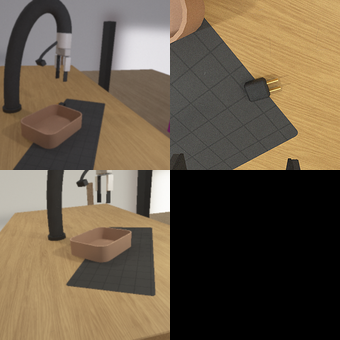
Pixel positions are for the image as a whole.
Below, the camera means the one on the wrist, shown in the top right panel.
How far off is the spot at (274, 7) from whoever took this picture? I'd say 21.8 cm.
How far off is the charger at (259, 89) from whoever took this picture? I'd say 24.6 cm.
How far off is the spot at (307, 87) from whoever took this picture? I'd say 26.1 cm.
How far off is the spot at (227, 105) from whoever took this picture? I'd say 27.8 cm.
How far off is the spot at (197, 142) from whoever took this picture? I'd say 31.3 cm.
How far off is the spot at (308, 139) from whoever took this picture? I'd say 30.1 cm.
